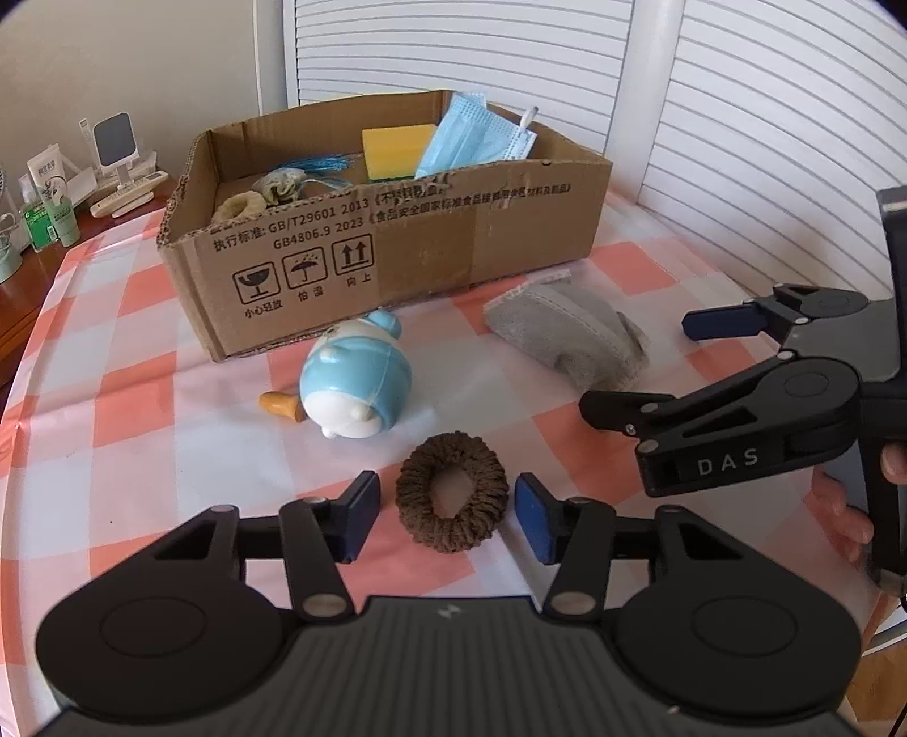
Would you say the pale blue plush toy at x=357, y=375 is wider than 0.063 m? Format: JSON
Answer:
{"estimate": false}
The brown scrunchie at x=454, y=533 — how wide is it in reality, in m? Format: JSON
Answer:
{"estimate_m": 0.041}
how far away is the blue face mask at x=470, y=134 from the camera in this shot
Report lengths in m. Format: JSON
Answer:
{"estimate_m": 0.229}
